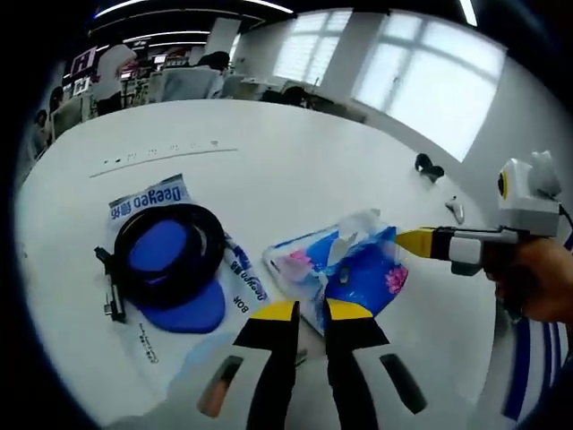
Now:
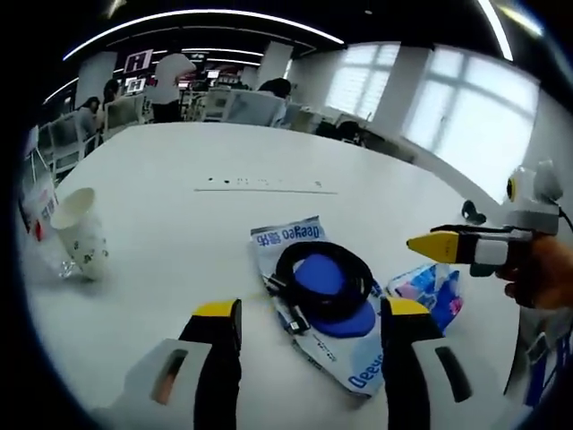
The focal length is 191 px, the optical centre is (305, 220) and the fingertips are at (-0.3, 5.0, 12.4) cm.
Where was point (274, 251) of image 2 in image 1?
[120, 223]
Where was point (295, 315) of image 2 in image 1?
[114, 297]
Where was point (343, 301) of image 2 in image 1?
[176, 278]
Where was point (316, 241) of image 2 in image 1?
[173, 204]
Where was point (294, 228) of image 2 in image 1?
[148, 194]
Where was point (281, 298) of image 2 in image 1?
[110, 276]
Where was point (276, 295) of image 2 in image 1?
[108, 272]
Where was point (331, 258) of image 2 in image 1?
[181, 223]
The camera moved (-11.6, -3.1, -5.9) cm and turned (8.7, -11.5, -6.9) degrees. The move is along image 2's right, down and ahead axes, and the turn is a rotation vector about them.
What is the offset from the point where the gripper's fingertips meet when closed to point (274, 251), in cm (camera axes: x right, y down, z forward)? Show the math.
Same point in image 1: (120, 223)
Lens distortion: too large to triangulate
Estimated depth ~ 21.3 cm
Right of the camera ~ -3.6 cm
Down from the camera ~ 3.4 cm
From the fingertips = (right, down, depth) - fingertips = (-3.6, 3.4, 21.3) - (-0.3, 5.0, 12.4) = (-3.3, -1.6, 8.9) cm
Is that point where the fingertips would close? no
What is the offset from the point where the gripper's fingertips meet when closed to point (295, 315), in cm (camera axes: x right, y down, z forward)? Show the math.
Same point in image 1: (114, 297)
Lens distortion: too large to triangulate
Estimated depth ~ 14.8 cm
Right of the camera ~ -0.8 cm
Down from the camera ~ 8.1 cm
From the fingertips = (right, down, depth) - fingertips = (-0.8, 8.1, 14.8) - (-0.3, 5.0, 12.4) = (-0.5, 3.1, 2.4) cm
Is that point where the fingertips would close? no
